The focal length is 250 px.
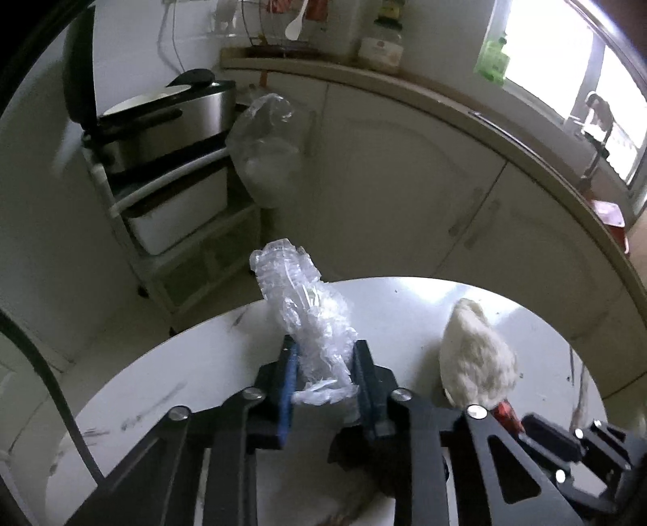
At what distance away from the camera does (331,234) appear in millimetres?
740

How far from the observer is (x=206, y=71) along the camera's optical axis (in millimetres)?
378

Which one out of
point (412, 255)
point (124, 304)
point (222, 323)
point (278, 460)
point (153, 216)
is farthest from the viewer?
point (124, 304)

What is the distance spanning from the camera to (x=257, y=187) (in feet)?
1.682

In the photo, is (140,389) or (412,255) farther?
(412,255)

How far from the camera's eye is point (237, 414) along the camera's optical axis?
0.067m

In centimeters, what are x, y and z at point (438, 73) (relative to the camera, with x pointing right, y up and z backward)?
(43.3, 76.4, -65.5)

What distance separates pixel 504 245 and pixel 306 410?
537 millimetres

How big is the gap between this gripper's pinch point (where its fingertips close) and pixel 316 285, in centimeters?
3.1

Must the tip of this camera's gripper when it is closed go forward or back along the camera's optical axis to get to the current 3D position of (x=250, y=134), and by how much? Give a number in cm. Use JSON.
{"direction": "forward", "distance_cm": 28.9}

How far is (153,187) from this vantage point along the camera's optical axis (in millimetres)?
415

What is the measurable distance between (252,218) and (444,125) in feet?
1.942

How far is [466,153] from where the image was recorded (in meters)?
0.394

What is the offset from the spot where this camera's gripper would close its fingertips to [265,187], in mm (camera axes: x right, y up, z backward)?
(-122, 228, -389)

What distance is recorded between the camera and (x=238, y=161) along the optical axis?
17.72 inches

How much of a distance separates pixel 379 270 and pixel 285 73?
60.0cm

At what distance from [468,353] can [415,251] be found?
52.4cm

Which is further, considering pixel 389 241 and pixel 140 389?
pixel 389 241

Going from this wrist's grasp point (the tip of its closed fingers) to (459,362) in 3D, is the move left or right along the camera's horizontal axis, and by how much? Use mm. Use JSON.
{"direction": "right", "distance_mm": 70}

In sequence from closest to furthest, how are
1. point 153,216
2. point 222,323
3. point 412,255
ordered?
point 222,323 < point 153,216 < point 412,255

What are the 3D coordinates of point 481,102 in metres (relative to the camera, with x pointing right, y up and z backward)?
(0.584, 0.646, -0.644)

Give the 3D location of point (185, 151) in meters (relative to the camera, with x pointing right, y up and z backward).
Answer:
(-0.286, 0.265, -0.433)

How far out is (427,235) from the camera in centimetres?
55.8

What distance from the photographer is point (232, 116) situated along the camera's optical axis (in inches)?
19.29

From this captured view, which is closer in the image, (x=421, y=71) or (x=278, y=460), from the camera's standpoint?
(x=278, y=460)

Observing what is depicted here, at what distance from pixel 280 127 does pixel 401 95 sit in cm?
25.1

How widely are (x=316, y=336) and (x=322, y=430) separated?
0.046 m
